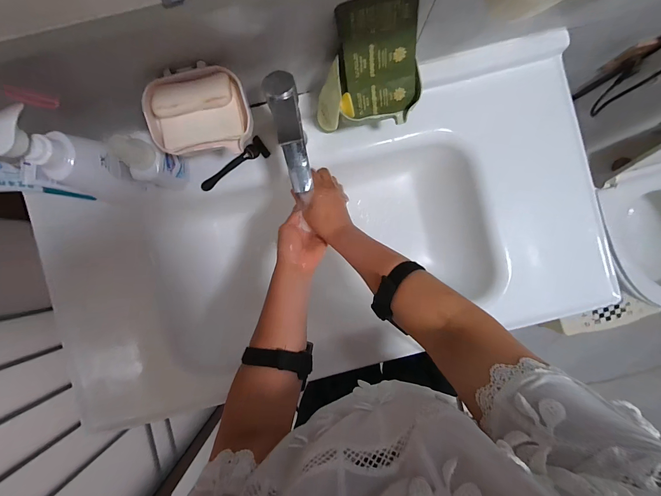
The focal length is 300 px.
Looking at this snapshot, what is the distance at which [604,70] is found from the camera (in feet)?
2.467

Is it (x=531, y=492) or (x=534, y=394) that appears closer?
(x=531, y=492)

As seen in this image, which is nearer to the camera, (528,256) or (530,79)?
(530,79)

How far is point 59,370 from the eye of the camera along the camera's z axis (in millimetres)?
542

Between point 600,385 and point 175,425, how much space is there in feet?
6.119

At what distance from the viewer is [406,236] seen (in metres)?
0.678

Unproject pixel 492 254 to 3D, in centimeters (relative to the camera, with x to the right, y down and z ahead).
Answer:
(30.7, 1.2, 57.1)

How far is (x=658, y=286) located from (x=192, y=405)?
1.454m

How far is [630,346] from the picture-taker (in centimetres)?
142.0

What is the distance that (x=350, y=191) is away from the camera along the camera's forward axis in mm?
680

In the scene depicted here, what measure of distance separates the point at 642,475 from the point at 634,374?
187.3 centimetres

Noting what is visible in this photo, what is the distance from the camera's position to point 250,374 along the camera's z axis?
37.8 cm

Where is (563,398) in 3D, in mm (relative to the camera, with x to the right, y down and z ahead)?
(164, 106, 212)

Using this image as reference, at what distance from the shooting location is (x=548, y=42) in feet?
1.769

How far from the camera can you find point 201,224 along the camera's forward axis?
621mm

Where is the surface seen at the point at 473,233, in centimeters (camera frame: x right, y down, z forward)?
(28.2, -2.9, 59.4)

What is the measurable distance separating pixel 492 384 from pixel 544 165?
57.3 centimetres

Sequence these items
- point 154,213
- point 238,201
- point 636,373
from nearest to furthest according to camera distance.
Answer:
point 154,213 < point 238,201 < point 636,373

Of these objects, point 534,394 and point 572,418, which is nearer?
point 572,418

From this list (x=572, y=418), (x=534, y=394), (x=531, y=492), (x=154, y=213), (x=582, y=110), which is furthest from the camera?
(x=582, y=110)

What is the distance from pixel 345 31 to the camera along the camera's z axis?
1.236 feet

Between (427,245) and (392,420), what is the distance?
0.440 meters

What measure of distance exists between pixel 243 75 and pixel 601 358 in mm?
1902
